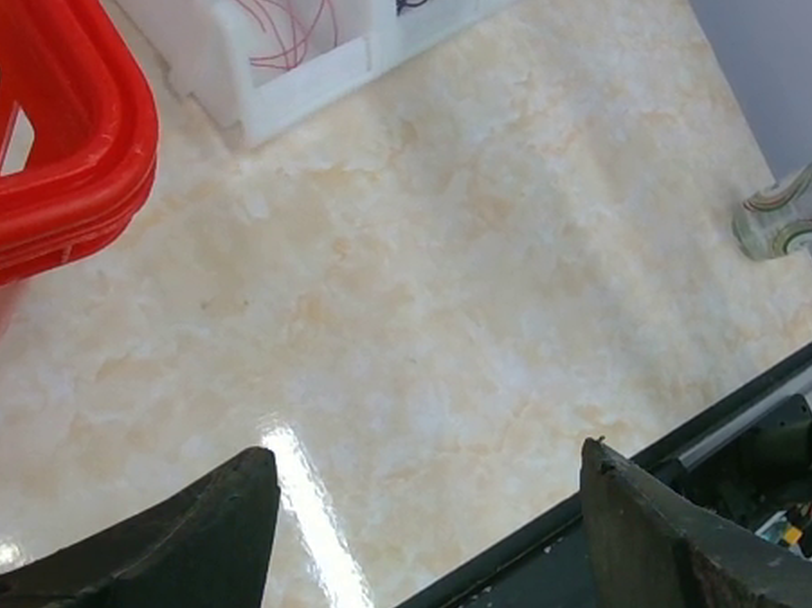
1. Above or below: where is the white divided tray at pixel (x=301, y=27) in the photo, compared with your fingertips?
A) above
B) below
A
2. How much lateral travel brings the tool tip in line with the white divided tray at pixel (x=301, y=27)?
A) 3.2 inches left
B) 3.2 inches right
A
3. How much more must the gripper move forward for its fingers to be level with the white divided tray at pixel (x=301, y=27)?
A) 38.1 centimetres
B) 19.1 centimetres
A
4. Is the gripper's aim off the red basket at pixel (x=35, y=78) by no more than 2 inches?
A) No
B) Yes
A
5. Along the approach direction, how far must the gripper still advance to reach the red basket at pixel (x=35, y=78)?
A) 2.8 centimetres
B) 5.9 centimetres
B
